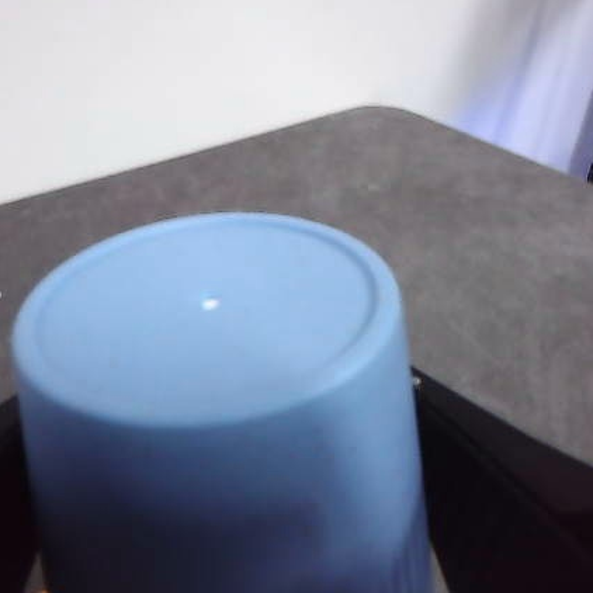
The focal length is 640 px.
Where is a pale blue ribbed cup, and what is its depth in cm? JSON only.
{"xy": [214, 360], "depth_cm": 8.3}
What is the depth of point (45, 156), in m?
0.61
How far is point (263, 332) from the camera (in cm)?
8.7
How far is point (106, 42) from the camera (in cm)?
59.5
